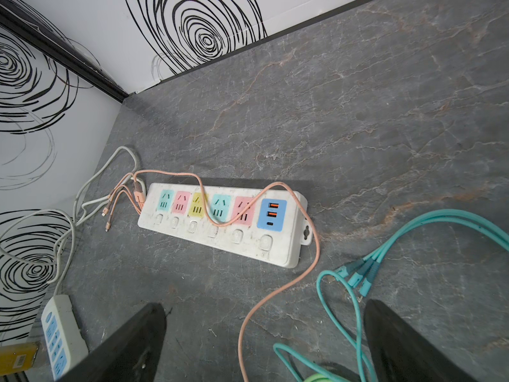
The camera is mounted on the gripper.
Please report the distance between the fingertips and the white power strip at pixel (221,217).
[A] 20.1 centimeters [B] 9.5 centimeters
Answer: A
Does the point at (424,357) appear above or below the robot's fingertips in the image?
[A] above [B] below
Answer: B
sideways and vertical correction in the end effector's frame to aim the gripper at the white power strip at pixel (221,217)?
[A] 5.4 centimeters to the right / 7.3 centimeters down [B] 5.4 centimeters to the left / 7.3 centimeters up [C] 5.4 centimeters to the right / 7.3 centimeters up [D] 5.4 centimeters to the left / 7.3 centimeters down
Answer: D
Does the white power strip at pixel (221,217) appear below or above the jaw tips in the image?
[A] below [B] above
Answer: B
